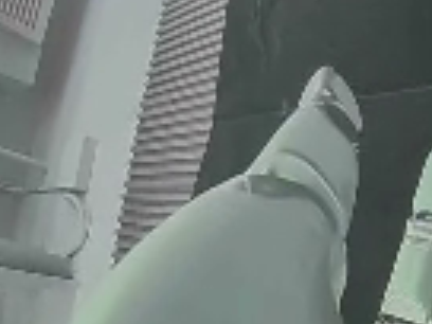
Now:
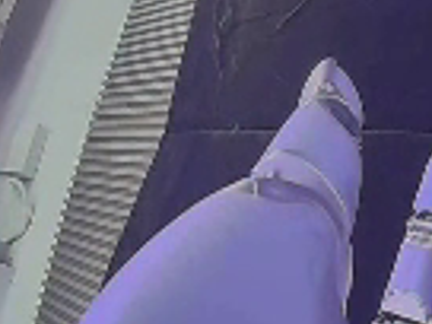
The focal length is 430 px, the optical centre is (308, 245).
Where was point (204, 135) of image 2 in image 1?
[253, 119]
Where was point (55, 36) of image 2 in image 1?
[92, 46]
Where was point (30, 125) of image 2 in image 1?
[77, 138]
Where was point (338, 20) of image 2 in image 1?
out of view
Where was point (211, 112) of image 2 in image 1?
[260, 93]
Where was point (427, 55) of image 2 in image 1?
out of view
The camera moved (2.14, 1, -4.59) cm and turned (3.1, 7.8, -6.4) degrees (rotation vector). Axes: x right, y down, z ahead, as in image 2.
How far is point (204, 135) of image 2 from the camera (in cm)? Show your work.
Match in image 1: (253, 119)
Lens distortion: too large to triangulate
Estimated depth ≈ 108.5 cm
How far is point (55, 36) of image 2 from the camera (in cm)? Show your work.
Match in image 1: (92, 46)
Lens distortion: too large to triangulate
Estimated depth ≈ 167.8 cm
